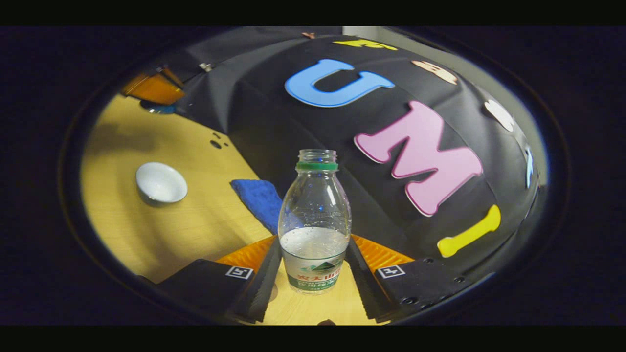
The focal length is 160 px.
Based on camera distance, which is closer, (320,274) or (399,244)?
(320,274)

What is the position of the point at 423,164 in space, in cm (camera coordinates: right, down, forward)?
(37.3, -10.2, 42.5)

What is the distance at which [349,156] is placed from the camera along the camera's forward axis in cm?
50.7

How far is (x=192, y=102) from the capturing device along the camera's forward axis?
514mm

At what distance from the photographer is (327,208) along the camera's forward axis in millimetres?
116

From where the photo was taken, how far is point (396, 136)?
1.477 feet

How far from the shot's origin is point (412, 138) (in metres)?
0.43

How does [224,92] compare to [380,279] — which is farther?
[224,92]

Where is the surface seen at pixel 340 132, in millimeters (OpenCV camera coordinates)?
(107, -231, 514)

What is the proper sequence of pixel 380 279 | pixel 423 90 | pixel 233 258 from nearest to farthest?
1. pixel 380 279
2. pixel 233 258
3. pixel 423 90

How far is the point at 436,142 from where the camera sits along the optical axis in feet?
1.31

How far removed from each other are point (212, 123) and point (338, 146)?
0.58 meters

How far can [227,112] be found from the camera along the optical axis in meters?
0.57

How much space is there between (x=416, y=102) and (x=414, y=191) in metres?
0.38

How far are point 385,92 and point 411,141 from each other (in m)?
0.24

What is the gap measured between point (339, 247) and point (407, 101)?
61.8 cm

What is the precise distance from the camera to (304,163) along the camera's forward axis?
117mm
